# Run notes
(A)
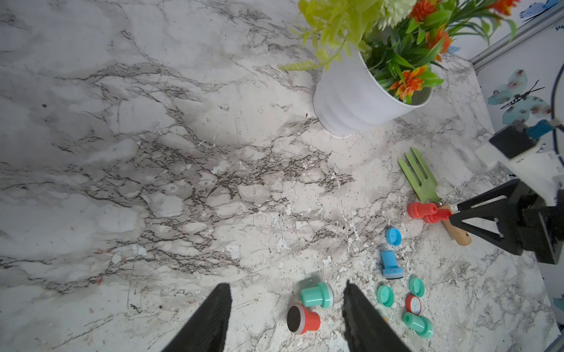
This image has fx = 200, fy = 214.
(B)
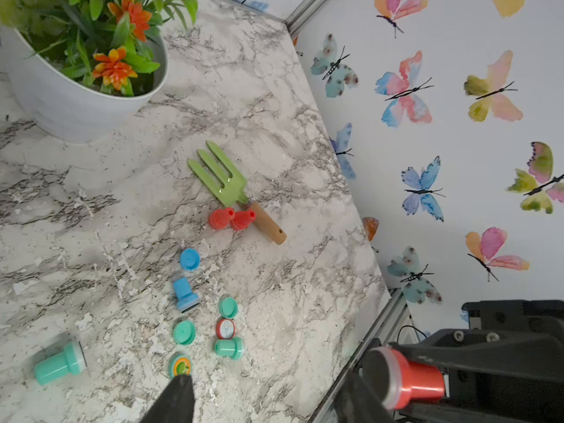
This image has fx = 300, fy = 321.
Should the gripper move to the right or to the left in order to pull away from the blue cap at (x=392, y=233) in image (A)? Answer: left
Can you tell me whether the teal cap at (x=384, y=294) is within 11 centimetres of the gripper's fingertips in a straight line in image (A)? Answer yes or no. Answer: No.
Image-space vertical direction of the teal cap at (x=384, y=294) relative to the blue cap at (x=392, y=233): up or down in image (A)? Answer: down
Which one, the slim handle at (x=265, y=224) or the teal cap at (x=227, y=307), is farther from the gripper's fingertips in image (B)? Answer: slim handle
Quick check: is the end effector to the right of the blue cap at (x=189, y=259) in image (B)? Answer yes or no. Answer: Yes.
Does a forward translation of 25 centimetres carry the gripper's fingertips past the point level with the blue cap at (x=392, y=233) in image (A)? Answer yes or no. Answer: Yes.
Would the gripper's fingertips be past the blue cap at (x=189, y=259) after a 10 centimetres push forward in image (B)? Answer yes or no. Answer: No.
